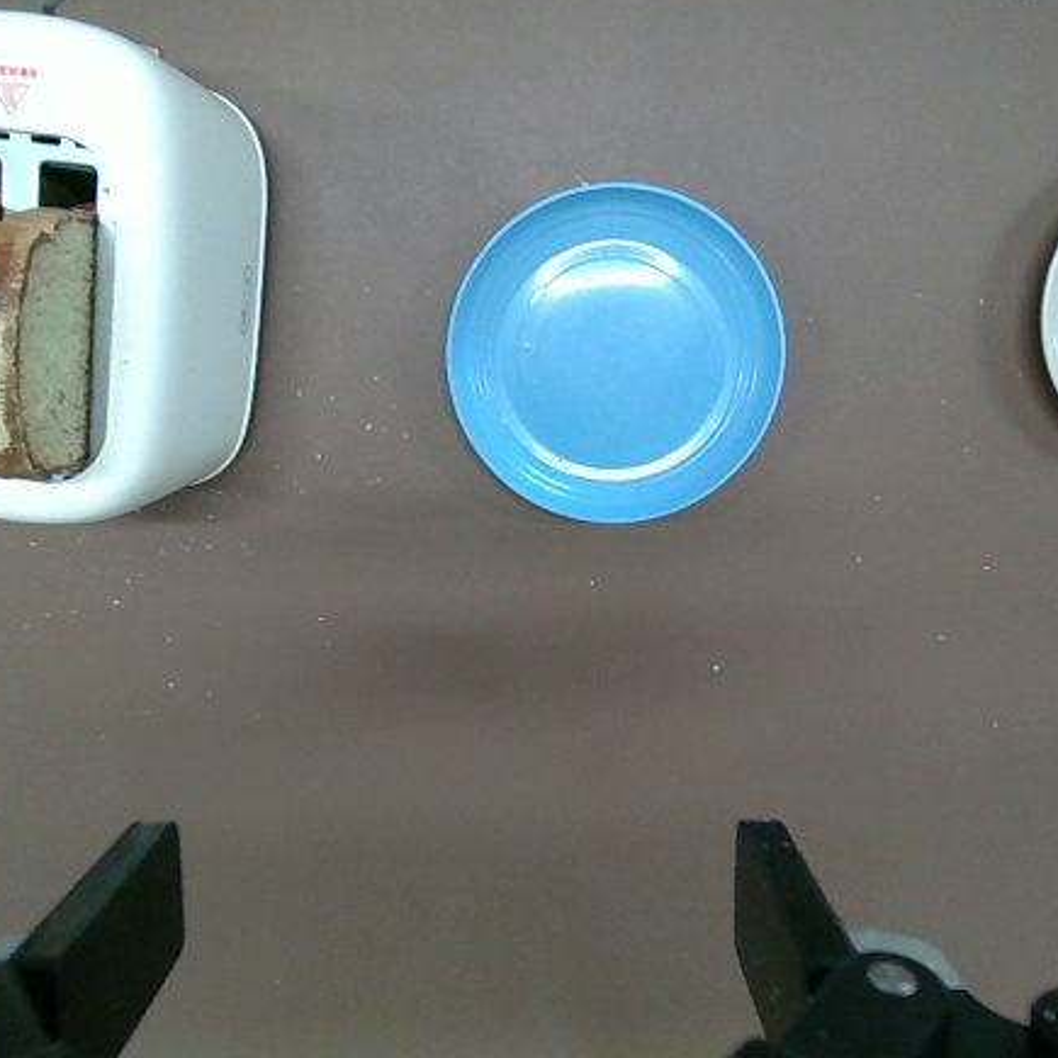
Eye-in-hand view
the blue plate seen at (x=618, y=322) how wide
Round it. Around 20cm, I'd say.
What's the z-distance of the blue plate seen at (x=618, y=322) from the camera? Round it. The blue plate seen at (x=618, y=322) sits about 57cm away.
